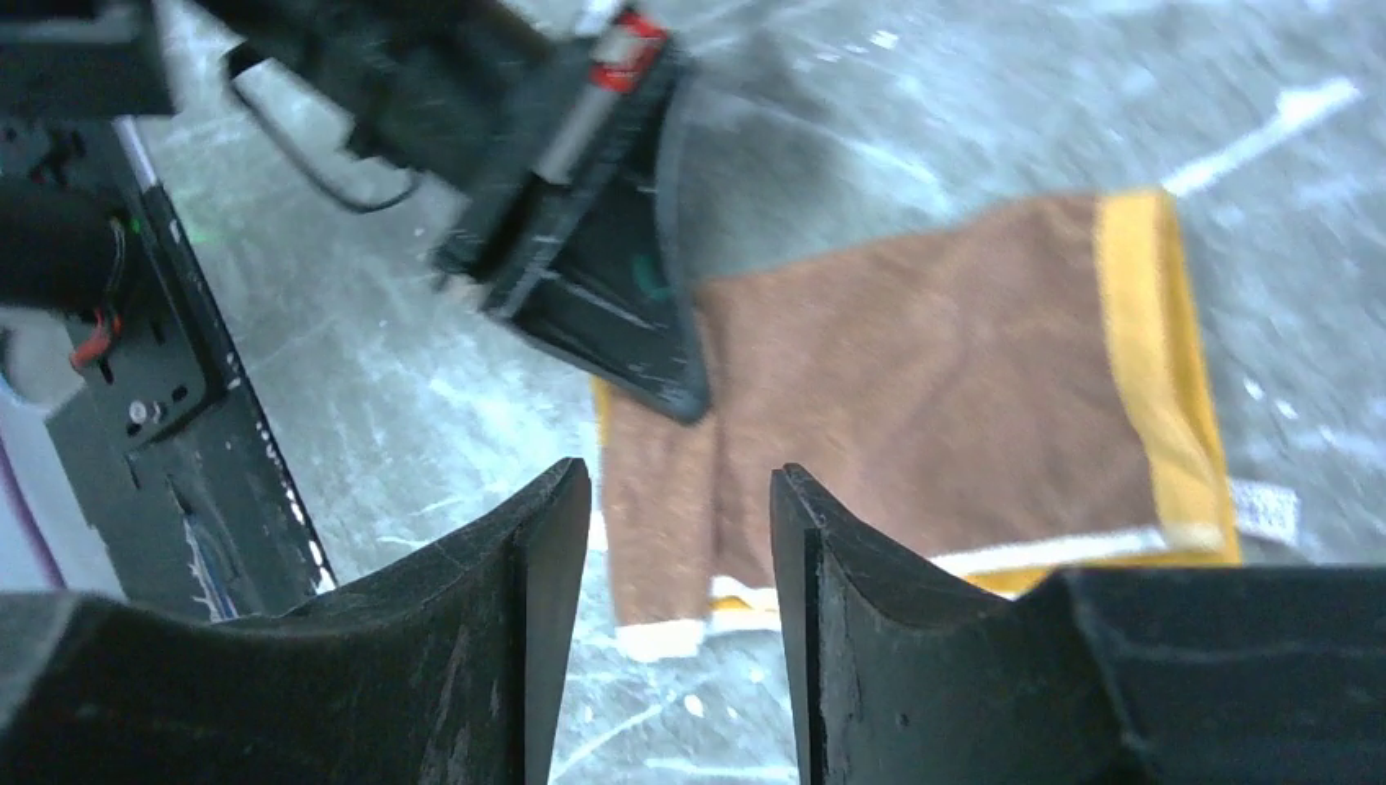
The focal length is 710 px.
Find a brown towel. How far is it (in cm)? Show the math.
Location: (960, 367)
Endpoints: (602, 469), (1204, 368)
Apparent size = sqrt((1204 - 602)^2 + (469 - 368)^2) = 610 px
True size: about 20.1 cm
Depth = focal length * true size / apparent size = 710 * 20.1 / 610 = 23.4 cm
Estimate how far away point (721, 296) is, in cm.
26.3
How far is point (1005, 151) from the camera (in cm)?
24.7
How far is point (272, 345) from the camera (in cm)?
34.1
